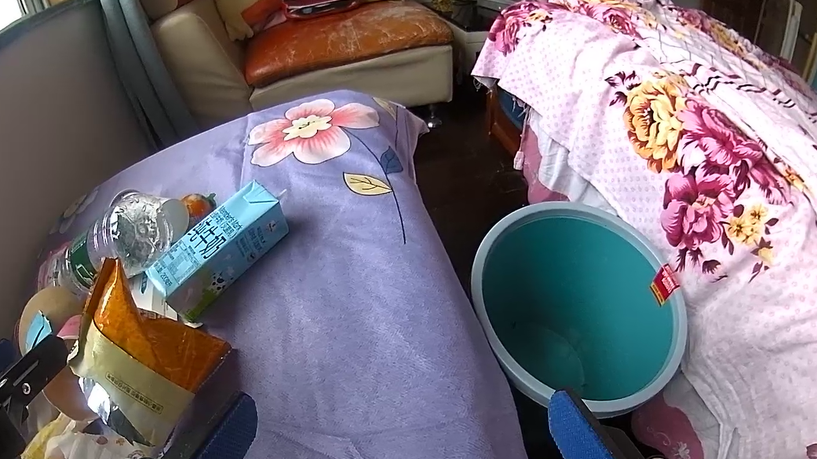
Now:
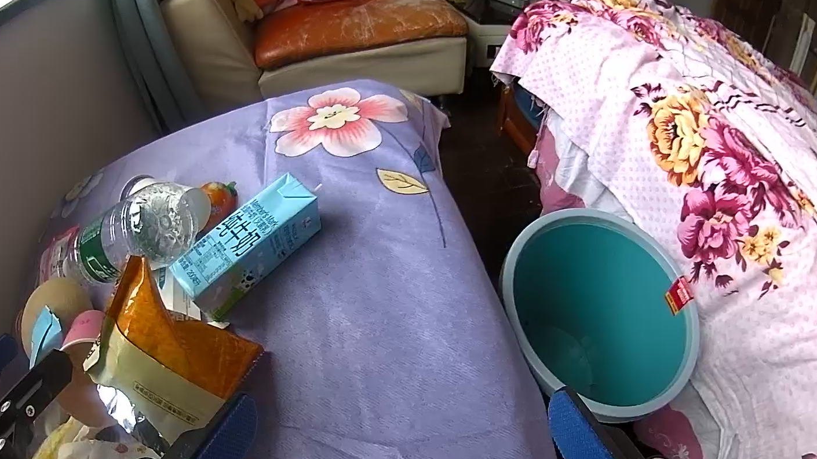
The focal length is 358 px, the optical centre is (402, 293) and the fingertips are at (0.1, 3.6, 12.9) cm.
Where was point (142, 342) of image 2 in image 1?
[113, 335]
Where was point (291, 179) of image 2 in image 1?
[256, 185]
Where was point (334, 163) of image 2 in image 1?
[304, 170]
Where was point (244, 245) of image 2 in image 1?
[211, 248]
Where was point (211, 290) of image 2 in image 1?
[182, 291]
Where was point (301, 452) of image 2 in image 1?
[260, 444]
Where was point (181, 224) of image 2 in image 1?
[158, 231]
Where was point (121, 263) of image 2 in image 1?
[100, 266]
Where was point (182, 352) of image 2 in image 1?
[148, 345]
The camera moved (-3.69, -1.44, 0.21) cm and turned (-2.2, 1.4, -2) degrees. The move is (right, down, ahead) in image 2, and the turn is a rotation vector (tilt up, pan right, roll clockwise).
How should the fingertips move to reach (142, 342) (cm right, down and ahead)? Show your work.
Match in image 1: (113, 335)
Lens distortion: too large to triangulate
Depth by eye ~ 16.4 cm
Right of the camera ~ -14.9 cm
Down from the camera ~ 2.8 cm
Offset = (right, down, depth) - fingertips = (-14.9, 2.8, 16.4) - (0.1, 3.6, 12.9) = (-15.0, -0.8, 3.5) cm
Between the fingers? no
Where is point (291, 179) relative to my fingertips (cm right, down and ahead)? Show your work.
Match in image 1: (256, 185)
Lens distortion: too large to triangulate
Depth by eye ~ 26.3 cm
Right of the camera ~ -8.8 cm
Down from the camera ~ -9.1 cm
Offset = (right, down, depth) - fingertips = (-8.8, -9.1, 26.3) - (0.1, 3.6, 12.9) = (-8.9, -12.7, 13.4) cm
Between the fingers? no
